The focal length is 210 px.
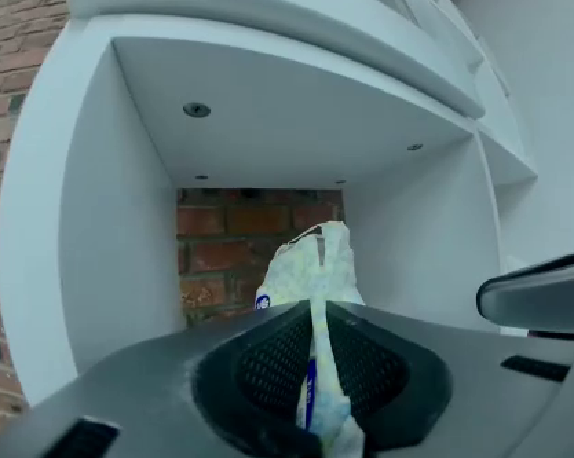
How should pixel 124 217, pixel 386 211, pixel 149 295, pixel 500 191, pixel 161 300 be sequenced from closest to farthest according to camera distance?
1. pixel 124 217
2. pixel 149 295
3. pixel 161 300
4. pixel 386 211
5. pixel 500 191

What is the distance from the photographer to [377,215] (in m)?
0.271

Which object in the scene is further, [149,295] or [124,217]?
[149,295]

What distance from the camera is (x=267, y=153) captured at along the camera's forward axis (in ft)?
0.573

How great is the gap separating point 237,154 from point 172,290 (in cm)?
16.0

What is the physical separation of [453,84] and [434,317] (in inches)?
9.36

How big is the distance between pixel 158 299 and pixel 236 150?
5.34 inches

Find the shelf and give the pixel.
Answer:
(105,255)

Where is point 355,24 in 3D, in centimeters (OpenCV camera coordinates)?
(3.2, -10.4, 7.2)

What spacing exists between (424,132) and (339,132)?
74mm

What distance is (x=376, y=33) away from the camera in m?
0.077

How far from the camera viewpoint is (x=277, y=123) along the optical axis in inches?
4.90

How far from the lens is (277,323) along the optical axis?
0.086 meters

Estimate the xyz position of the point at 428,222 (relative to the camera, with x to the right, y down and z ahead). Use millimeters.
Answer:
(154, -4, 196)

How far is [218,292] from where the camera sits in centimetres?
35.6

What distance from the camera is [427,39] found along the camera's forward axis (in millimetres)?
101

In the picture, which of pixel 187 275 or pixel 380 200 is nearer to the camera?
pixel 380 200

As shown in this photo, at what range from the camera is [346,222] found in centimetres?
34.3
